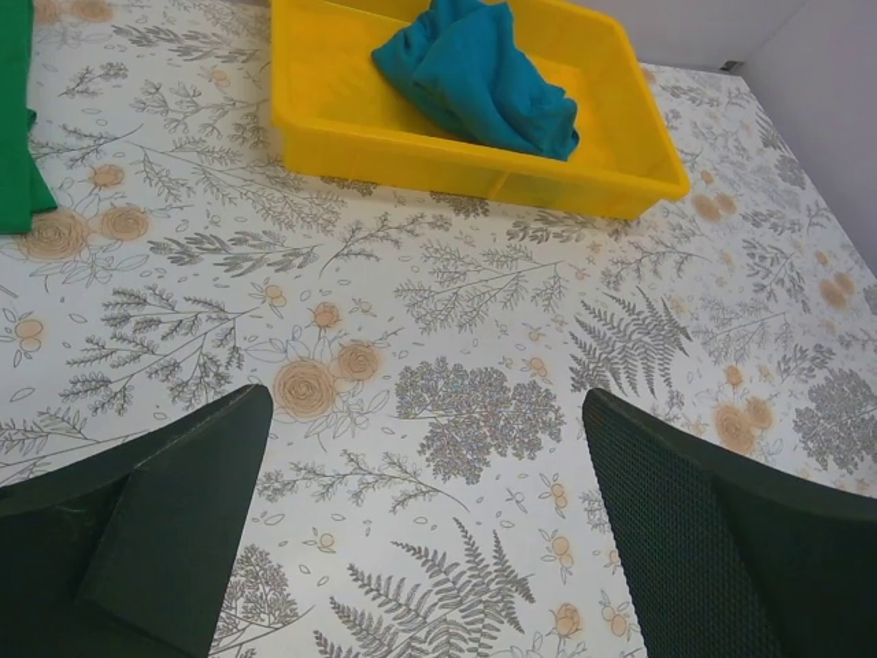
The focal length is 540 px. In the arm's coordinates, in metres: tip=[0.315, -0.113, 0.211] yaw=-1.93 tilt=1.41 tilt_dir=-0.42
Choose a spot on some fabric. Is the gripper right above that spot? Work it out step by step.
Fabric: pixel (25, 195)
Spot straight below the gripper: (301, 523)
Offset right in the image ≈ -0.190 m
Offset up in the image ≈ 0.169 m
Image right, in the arm's axes = (cos(yaw), sin(yaw)) = (cos(-1.93), sin(-1.93)) = (-0.352, -0.936)
Image up, in the arm's axes = (-sin(yaw), cos(yaw)) = (0.936, -0.352)
Move = offset right · image right + offset up · image up = -0.190 · (-0.352, -0.936) + 0.169 · (0.936, -0.352) = (0.225, 0.118) m
Goal = tip + move = (0.315, -0.113) + (0.225, 0.118) = (0.540, 0.005) m
Distance to move = √(0.225² + 0.118²) = 0.254 m
Lined up (within 0.02 m)? 0.254 ≥ 0.02, so no
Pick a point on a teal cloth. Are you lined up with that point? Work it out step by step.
Teal cloth: pixel (455, 62)
Spot straight below the gripper: (301, 523)
Offset right in the image ≈ 0.063 m
Offset up in the image ≈ 0.339 m
Image right, in the arm's axes = (cos(yaw), sin(yaw)) = (cos(-1.93), sin(-1.93)) = (-0.352, -0.936)
Image up, in the arm's axes = (-sin(yaw), cos(yaw)) = (0.936, -0.352)
Move = offset right · image right + offset up · image up = 0.063 · (-0.352, -0.936) + 0.339 · (0.936, -0.352) = (0.295, -0.178) m
Goal = tip + move = (0.315, -0.113) + (0.295, -0.178) = (0.610, -0.291) m
Distance to move = √(0.295² + (-0.178)²) = 0.345 m
Lined up (within 0.02 m)? 0.345 ≥ 0.02, so no
